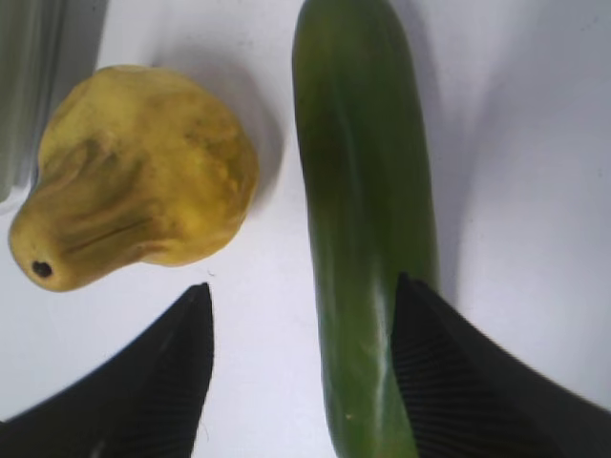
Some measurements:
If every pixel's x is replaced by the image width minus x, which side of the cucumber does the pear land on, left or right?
right
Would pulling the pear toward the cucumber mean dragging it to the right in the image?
yes
